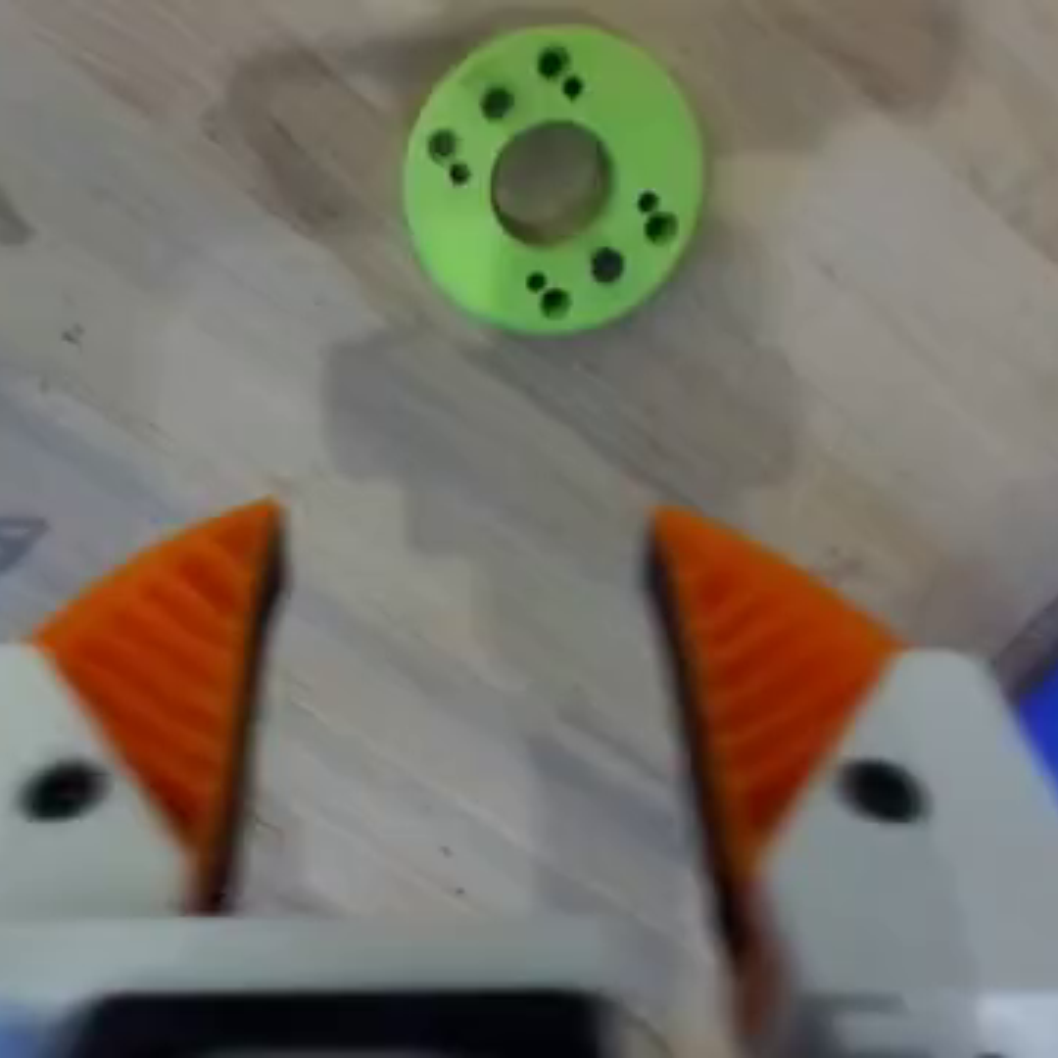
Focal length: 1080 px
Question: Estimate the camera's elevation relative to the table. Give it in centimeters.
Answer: 35.0 centimetres

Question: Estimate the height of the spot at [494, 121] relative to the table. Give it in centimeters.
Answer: 1.9 centimetres

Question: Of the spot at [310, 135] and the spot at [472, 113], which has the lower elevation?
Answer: the spot at [310, 135]

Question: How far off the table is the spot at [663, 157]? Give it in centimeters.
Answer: 1.9 centimetres

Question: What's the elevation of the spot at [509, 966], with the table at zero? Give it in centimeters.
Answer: 29.0 centimetres

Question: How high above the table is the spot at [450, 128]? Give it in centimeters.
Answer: 2.0 centimetres

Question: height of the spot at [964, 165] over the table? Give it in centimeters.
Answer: 0.0 centimetres

